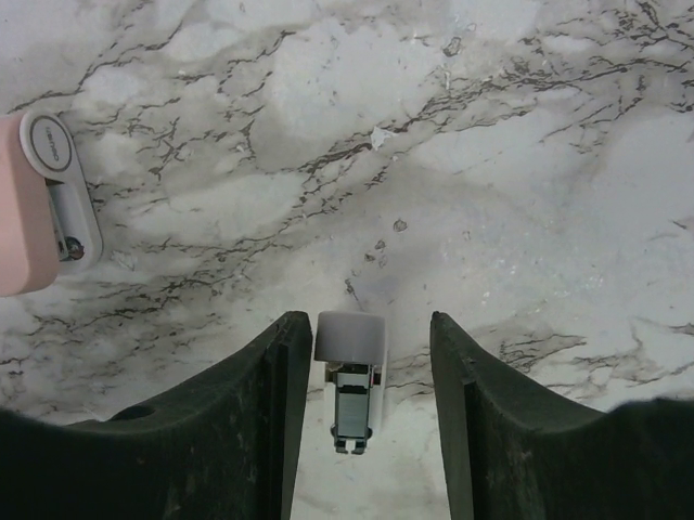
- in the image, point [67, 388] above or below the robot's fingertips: Below.
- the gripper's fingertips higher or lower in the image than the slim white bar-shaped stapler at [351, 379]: Higher.
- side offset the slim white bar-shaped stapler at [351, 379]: 0.9 cm to the left.
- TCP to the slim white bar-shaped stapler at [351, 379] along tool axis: 1.1 cm.
